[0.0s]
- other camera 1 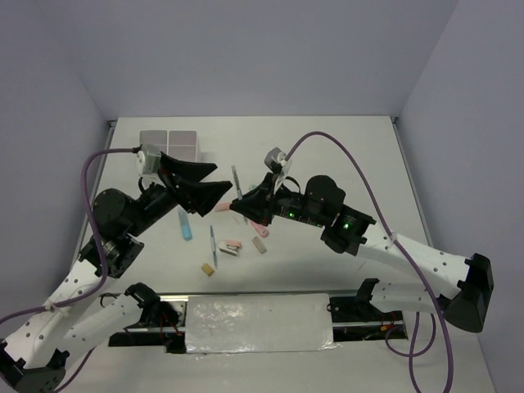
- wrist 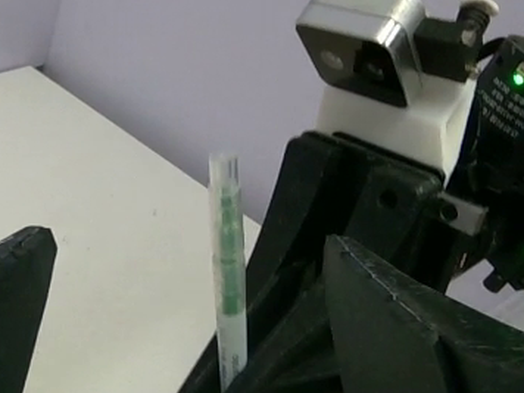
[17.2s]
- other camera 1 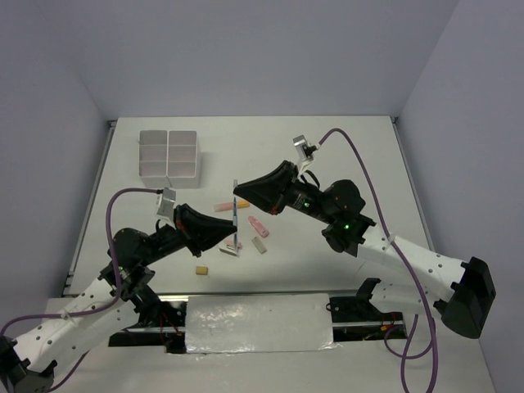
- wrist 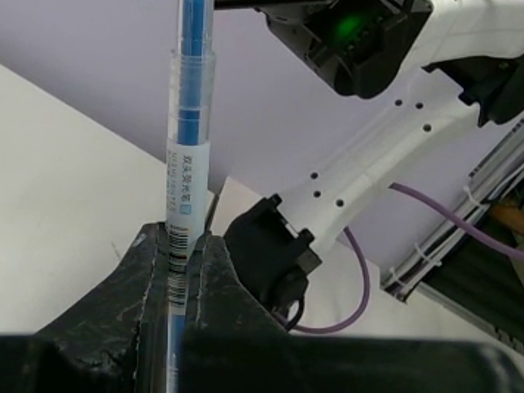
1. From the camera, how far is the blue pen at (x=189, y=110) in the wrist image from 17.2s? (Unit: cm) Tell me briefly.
About 11.8 cm.
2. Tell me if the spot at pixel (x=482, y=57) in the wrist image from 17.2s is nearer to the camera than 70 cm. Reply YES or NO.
YES
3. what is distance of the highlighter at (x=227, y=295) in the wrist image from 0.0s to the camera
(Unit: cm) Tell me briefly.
About 18.5 cm from the camera.
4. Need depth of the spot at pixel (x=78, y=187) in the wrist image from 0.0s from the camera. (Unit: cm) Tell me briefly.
Its depth is about 76.6 cm.
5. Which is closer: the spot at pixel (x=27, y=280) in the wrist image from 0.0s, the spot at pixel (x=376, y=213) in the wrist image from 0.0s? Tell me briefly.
Pretty sure it's the spot at pixel (x=27, y=280) in the wrist image from 0.0s.
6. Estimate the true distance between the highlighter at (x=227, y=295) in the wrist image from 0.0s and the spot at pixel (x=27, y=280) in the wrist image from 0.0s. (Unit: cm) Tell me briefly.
About 7.1 cm.
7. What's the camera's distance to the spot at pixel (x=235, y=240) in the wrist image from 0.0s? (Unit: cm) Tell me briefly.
Somewhere near 17.8 cm.
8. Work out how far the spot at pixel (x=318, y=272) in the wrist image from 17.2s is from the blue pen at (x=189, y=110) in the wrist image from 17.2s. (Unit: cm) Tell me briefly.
Straight line: 70.6 cm.
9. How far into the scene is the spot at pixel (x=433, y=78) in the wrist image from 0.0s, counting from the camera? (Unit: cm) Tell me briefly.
Estimated at 20.7 cm.
